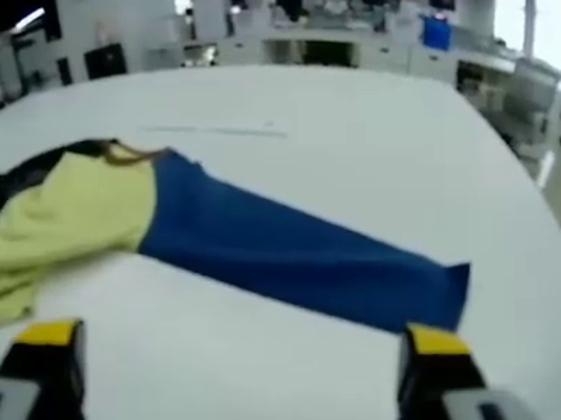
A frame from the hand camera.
**Now find how far point (37, 160) is from the white table at pixel (337, 164).**
51.1 cm

**Judging by depth only, is point (216, 115) nearer to the viewer than the white table at pixel (337, 164)? True or false?**
false

**Which object, point (314, 10) or point (223, 412), has more distance to the camera?**
point (314, 10)

**Is point (166, 392) less than 40 cm away from where the picture was taken? True or false?**
true

